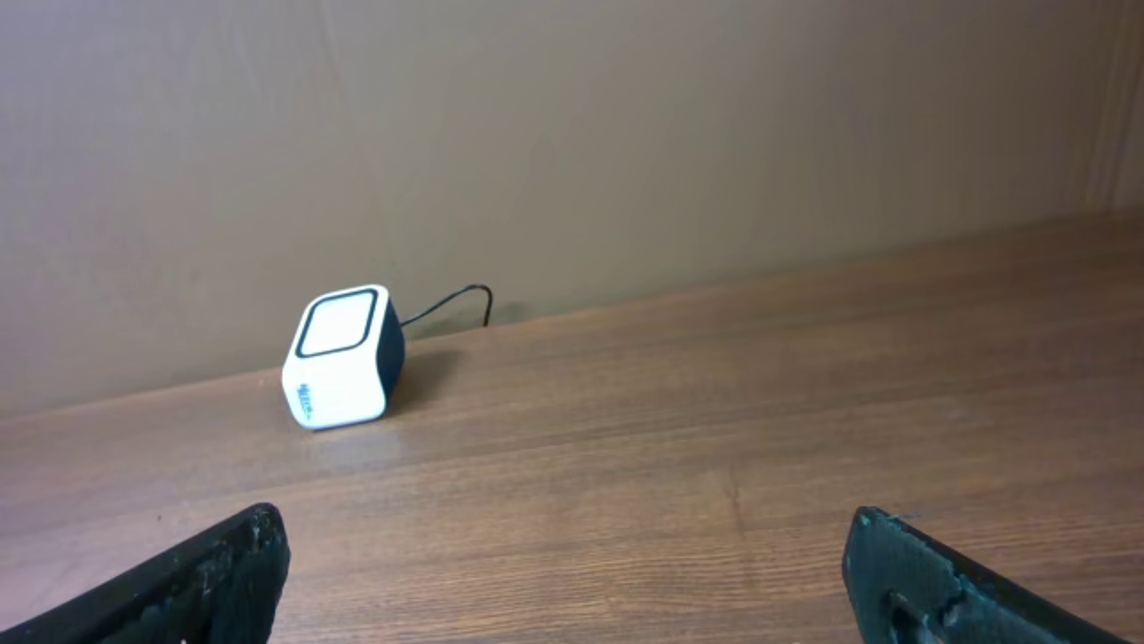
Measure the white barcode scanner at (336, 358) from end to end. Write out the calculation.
Physical size ~ 10.8 cm
Edges: (283, 368), (402, 346)
Size in pixels = sqrt((402 - 283)**2 + (368 - 346)**2) = 121 px
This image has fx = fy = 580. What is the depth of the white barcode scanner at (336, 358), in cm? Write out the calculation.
Distance from the camera = focal length * physical size / size in pixels = 580 * 10.8 / 121 = 51.8 cm
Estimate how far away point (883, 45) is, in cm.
53.2
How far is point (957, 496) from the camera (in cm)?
31.0
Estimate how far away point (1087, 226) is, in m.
0.557
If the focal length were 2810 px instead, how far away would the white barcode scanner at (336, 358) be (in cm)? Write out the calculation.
Distance from the camera = focal length * physical size / size in pixels = 2810 * 10.8 / 121 = 250.8 cm
